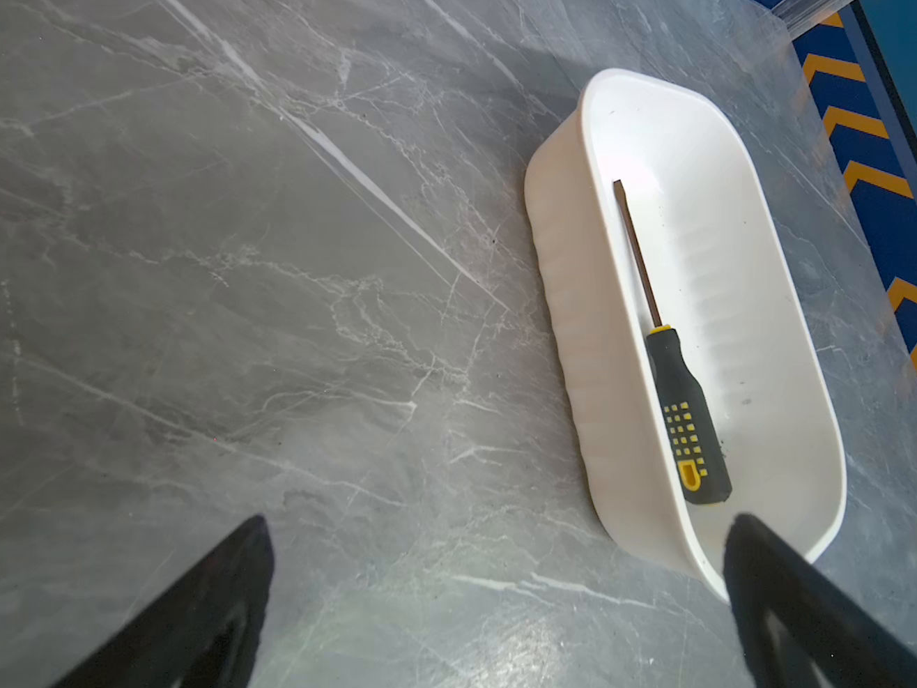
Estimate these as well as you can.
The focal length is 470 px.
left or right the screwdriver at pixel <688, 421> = right
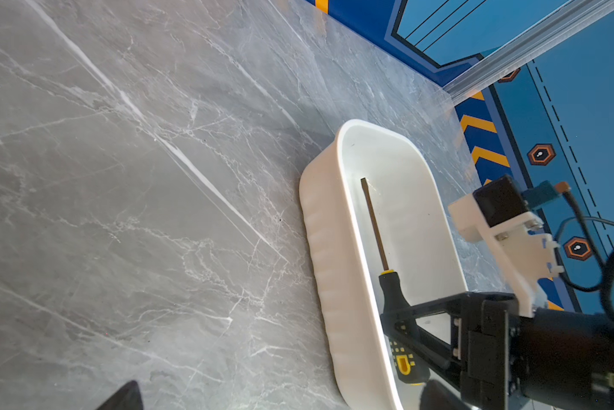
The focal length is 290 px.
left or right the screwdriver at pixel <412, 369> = right
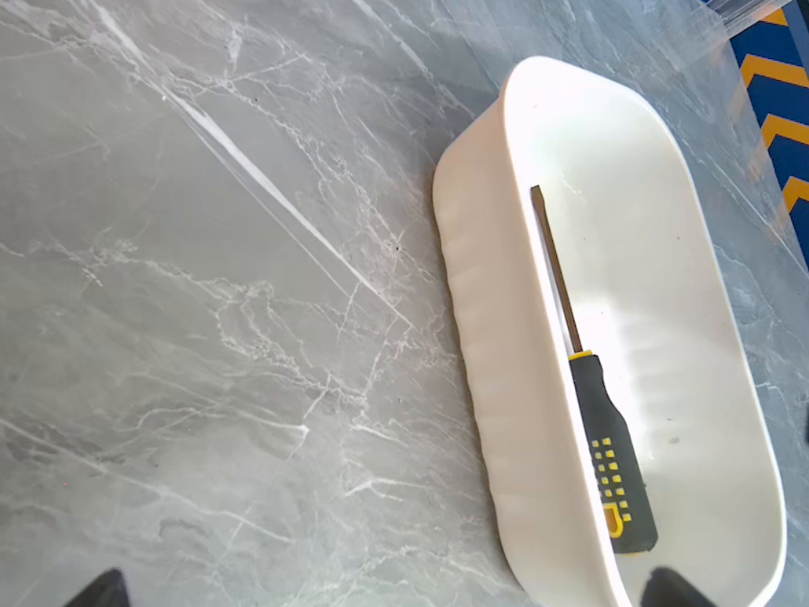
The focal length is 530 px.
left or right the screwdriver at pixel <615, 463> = right
